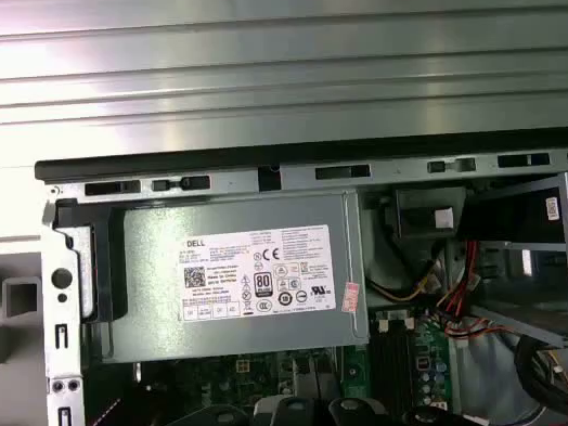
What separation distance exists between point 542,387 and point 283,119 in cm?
29.6

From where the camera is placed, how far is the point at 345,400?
119 millimetres

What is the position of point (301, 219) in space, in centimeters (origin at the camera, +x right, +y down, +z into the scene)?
(0.9, 0.3, 21.7)

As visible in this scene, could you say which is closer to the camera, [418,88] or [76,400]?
[76,400]

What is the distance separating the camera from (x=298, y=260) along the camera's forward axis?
0.216 meters

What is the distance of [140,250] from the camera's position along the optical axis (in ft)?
0.705

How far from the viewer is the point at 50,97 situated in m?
0.380

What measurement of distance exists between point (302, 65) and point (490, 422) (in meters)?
0.353

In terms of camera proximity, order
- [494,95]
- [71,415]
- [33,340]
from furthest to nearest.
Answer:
[494,95] → [33,340] → [71,415]

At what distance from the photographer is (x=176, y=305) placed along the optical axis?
21.4 centimetres

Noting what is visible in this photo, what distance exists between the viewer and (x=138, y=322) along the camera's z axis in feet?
0.700

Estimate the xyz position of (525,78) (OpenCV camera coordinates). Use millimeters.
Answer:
(221, -123, 388)

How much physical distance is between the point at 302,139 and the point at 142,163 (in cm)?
19.7

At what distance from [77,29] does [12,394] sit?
0.321m

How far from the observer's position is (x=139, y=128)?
37.9 centimetres

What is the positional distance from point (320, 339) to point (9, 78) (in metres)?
0.361

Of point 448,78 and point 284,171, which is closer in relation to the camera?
point 284,171

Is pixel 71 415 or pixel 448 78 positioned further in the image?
pixel 448 78

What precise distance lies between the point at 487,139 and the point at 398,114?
180 millimetres

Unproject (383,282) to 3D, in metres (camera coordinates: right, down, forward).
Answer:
(0.085, 0.059, 0.365)

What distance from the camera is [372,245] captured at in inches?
14.42

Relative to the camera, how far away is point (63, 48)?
0.382 meters

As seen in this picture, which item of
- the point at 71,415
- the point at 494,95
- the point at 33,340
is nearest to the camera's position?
the point at 71,415
